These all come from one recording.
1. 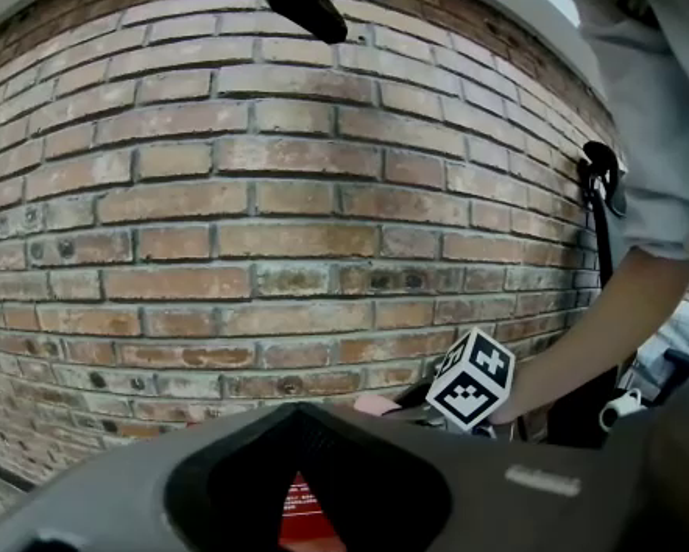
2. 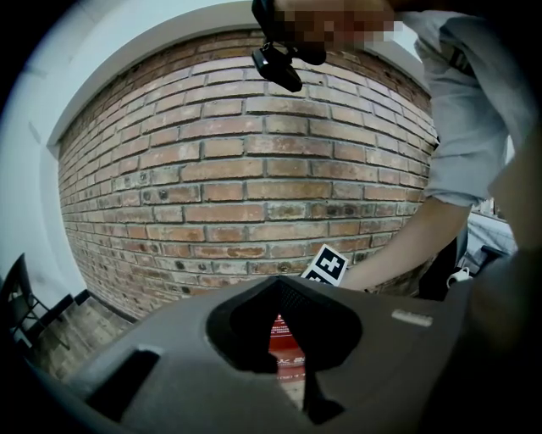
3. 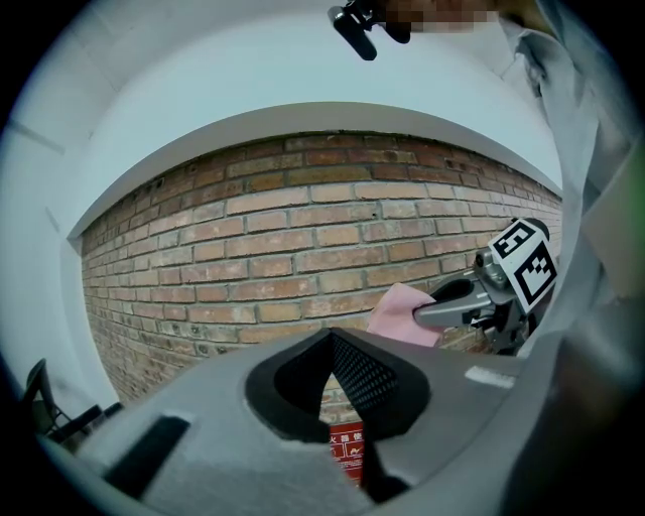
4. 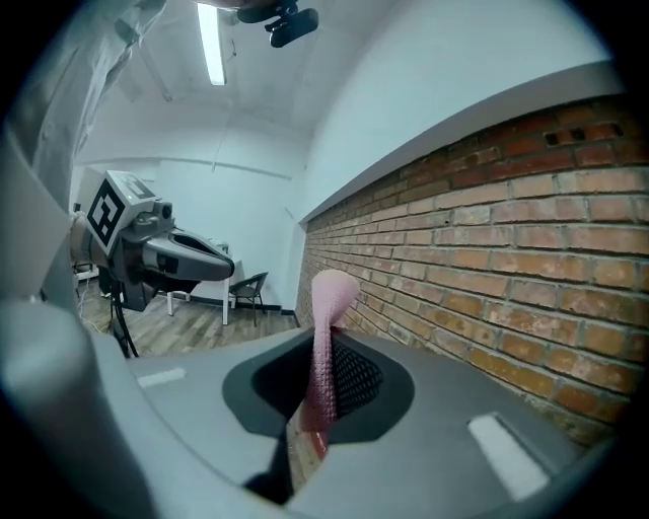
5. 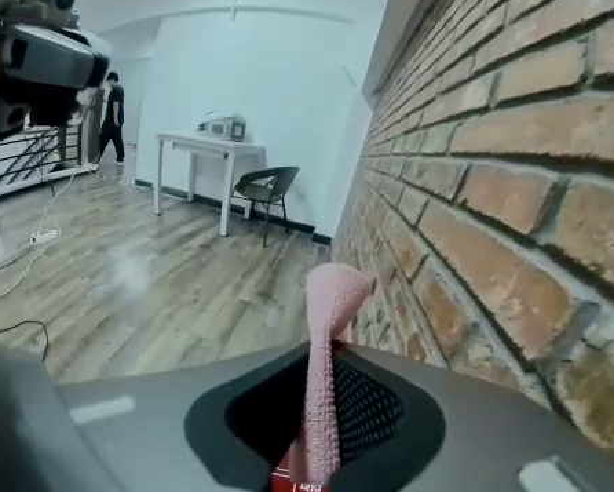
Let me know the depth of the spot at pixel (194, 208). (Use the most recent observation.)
about 207.5 centimetres
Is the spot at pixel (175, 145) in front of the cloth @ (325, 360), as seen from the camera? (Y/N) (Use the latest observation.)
N
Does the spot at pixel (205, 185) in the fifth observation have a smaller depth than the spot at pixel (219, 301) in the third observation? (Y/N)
N
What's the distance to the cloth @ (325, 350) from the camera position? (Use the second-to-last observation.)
about 8.7 centimetres
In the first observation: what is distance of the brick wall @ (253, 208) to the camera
about 30.0 centimetres
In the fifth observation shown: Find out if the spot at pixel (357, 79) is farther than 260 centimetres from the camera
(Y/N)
N
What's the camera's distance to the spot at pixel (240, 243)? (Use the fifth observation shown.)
about 167.1 centimetres
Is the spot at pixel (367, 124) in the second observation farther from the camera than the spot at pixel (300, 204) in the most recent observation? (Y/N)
N
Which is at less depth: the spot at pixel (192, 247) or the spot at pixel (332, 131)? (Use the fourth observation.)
the spot at pixel (192, 247)
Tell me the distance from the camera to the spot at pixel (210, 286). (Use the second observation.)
about 39.0 centimetres
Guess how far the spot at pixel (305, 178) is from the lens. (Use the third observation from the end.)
about 38.7 centimetres
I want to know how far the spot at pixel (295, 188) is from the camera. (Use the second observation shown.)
about 33.8 centimetres
